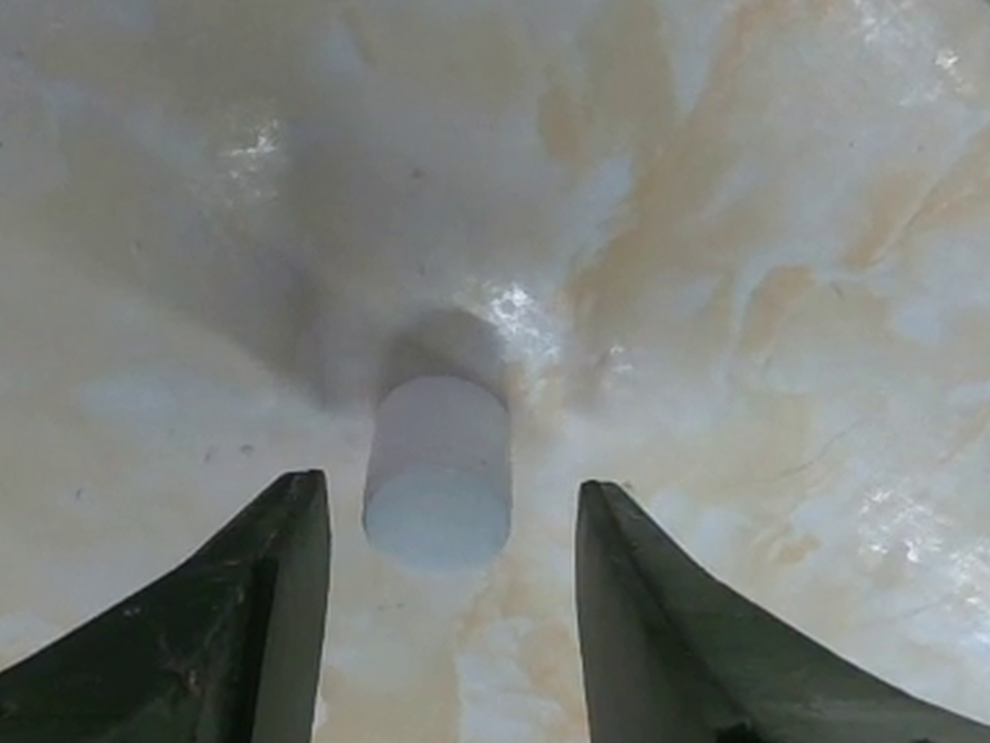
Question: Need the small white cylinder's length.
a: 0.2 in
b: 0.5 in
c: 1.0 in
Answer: c

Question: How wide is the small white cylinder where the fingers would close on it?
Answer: 0.7 in

